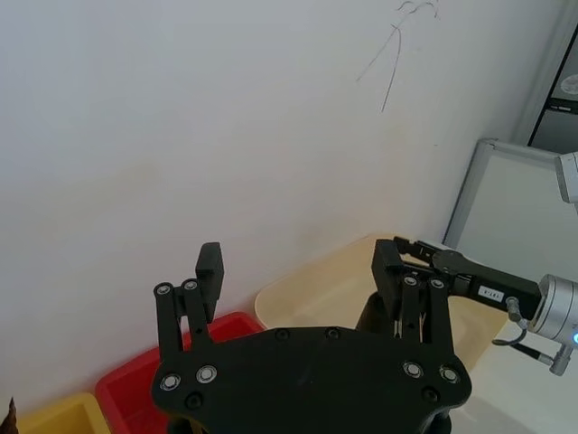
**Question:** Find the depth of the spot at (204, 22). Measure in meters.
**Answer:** 0.281 meters

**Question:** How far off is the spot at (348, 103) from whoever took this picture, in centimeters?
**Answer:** 44.0 centimeters

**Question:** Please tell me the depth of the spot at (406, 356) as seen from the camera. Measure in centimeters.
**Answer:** 10.8 centimeters

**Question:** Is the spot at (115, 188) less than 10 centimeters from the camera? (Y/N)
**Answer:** N

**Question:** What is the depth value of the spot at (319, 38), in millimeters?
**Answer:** 365 millimeters

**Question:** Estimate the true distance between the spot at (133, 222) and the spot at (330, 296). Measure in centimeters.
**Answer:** 36.2 centimeters

